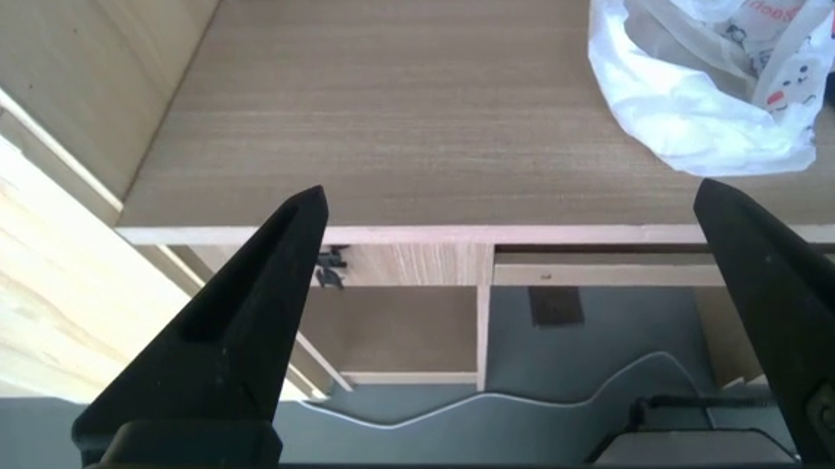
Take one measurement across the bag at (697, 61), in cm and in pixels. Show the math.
True size ≈ 21.3 cm
Edges: (591, 61), (831, 61)
Size in pixels = 831 − 591 = 240 px
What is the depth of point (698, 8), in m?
0.523
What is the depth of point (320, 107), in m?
0.465
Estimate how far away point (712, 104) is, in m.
0.371
